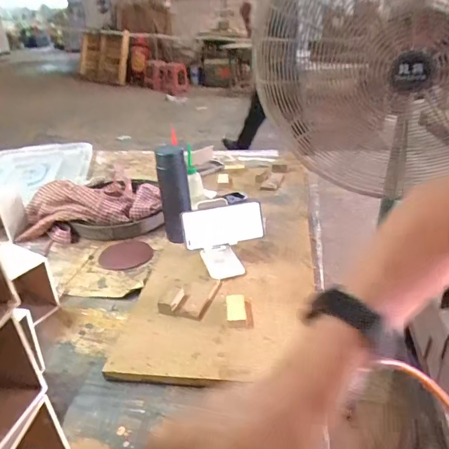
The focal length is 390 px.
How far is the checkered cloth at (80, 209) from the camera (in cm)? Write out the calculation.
Opposite edges: (26, 215), (160, 190)
Physical span ≈ 35.0 cm
Span in pixels = sqrt((160 - 26)^2 + (215 - 190)^2) = 136 px
Depth = focal length * physical span / span in pixels = 390 * 35.0 / 136 = 100.4 cm
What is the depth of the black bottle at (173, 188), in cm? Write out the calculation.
Opposite edges: (168, 144), (180, 243)
Physical span ≈ 21.4 cm
Span in pixels = sqrt((180 - 168)^2 + (243 - 144)^2) = 100 px
Depth = focal length * physical span / span in pixels = 390 * 21.4 / 100 = 83.5 cm
